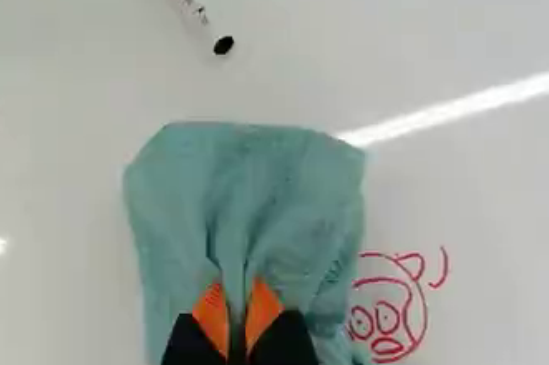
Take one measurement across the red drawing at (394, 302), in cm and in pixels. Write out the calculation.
Actual size ≈ 6.8 cm
Opposite edges: (378, 363), (407, 254)
Apparent size = √((407 - 378)² + (363 - 254)²) = 113 px
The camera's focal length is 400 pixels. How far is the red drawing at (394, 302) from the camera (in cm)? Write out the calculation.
Distance from the camera = focal length · actual size / apparent size = 400 · 6.8 / 113 = 24.1 cm
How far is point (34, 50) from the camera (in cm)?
29.7
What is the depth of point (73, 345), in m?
0.237
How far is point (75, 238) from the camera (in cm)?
25.6
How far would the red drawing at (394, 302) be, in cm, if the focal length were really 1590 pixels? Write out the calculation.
Distance from the camera = focal length · actual size / apparent size = 1590 · 6.8 / 113 = 95.7 cm
